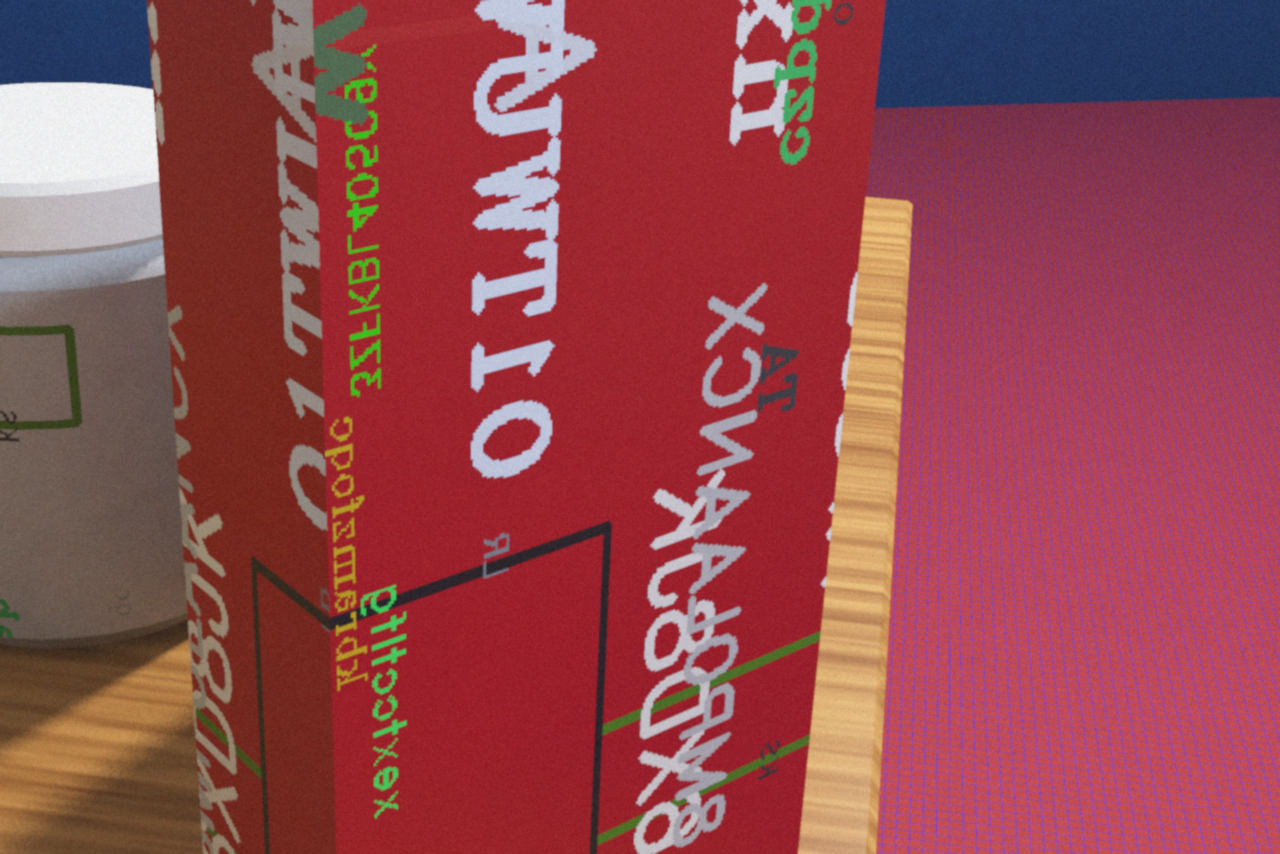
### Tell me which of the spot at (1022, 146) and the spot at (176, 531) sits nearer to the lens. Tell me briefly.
The spot at (176, 531).

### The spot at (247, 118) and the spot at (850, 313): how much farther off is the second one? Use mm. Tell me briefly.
Estimated 60 millimetres.

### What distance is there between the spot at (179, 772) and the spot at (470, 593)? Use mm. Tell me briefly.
Roughly 139 millimetres in a straight line.

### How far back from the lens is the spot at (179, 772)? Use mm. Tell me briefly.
358 millimetres.

